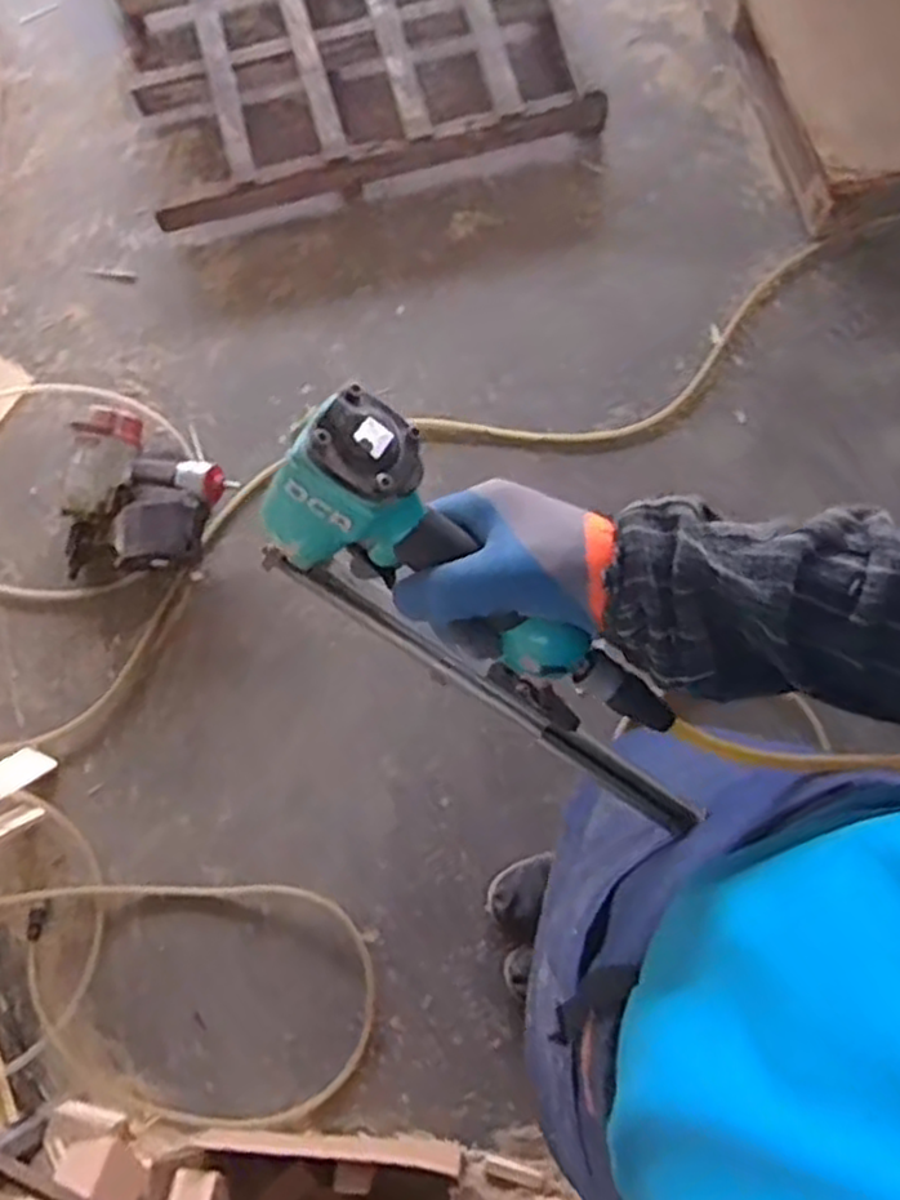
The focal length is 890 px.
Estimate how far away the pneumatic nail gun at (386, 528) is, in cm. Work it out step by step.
Edges: (265, 530), (699, 817)
Actual size ≈ 31.6 cm
Size in pixels = √((699 − 265)² + (817 − 530)²) = 520 px
Depth = focal length × actual size / size in pixels = 890 × 31.6 / 520 = 54.1 cm
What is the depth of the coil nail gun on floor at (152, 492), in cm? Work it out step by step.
Edges: (128, 411), (128, 573)
Actual size ≈ 28.5 cm
Size in pixels = 573 − 411 = 162 px
Depth = focal length × actual size / size in pixels = 890 × 28.5 / 162 = 156.6 cm
